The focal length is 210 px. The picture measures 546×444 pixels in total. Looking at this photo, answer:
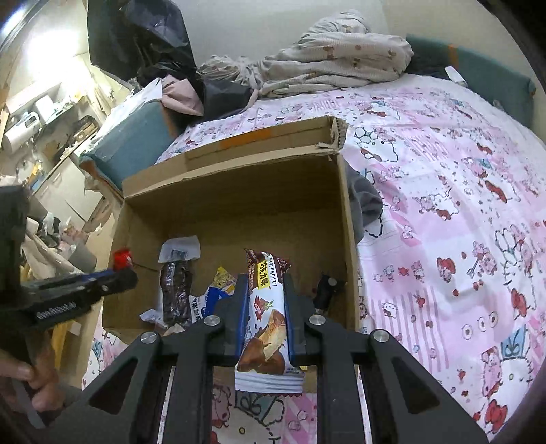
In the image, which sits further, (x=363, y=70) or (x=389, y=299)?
(x=363, y=70)

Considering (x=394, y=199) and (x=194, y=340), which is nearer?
(x=194, y=340)

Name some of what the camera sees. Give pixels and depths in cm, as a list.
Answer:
- brown-and-white cake bar wrapper [266,324]: 8.5 cm

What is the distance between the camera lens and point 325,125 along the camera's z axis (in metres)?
0.30

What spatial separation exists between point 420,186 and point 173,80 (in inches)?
41.59

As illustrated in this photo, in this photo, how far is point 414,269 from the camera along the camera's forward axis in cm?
19.8

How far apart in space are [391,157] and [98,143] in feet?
2.35

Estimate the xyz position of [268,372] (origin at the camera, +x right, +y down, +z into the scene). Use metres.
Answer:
(0.002, 0.057, 0.069)

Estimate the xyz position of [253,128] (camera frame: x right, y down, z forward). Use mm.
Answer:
(-35, -311, 611)

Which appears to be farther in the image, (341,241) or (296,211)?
(296,211)

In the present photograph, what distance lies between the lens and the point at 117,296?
0.717 feet

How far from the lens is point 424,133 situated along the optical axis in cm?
33.3

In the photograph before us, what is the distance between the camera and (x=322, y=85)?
2.196 feet

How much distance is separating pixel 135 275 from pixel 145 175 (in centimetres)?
18.5

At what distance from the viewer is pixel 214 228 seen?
0.978 feet

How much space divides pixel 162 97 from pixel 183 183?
0.79m

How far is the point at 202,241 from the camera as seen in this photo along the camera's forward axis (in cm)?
29.8

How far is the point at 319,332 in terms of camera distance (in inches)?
2.72
